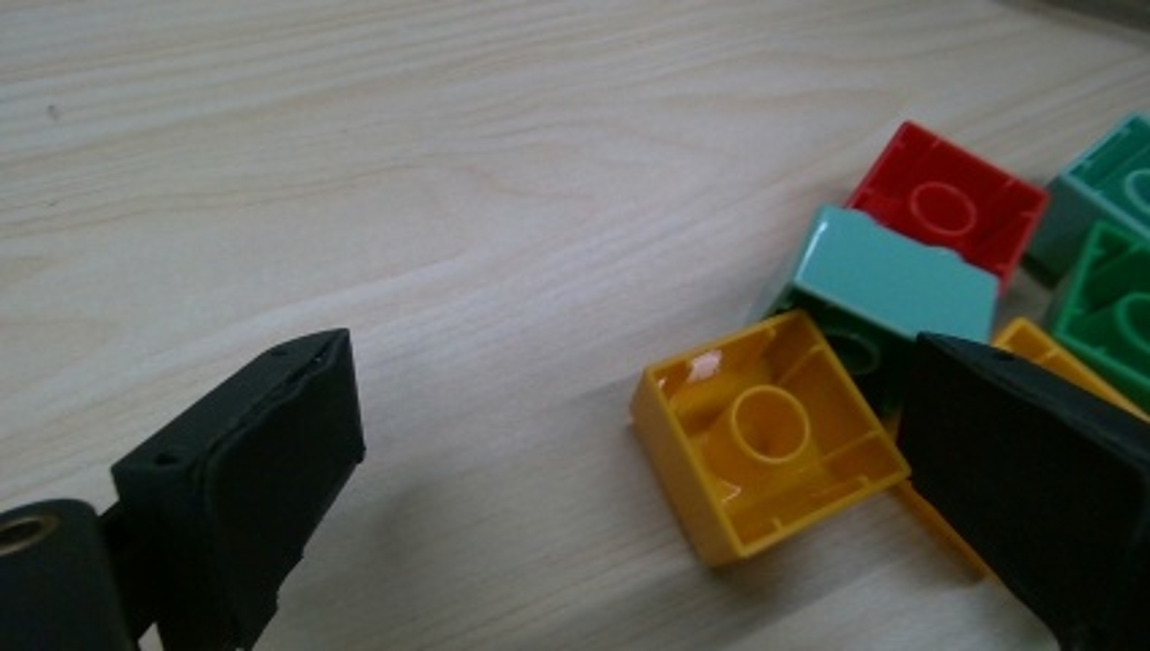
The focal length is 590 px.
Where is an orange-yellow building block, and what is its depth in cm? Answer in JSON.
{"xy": [763, 440], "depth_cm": 10.4}
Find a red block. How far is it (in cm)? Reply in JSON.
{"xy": [931, 193], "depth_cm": 11.9}
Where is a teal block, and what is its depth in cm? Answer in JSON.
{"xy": [1099, 199], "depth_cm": 11.7}
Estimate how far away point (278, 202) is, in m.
0.14
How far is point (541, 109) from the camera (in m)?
0.15
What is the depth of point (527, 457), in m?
0.11
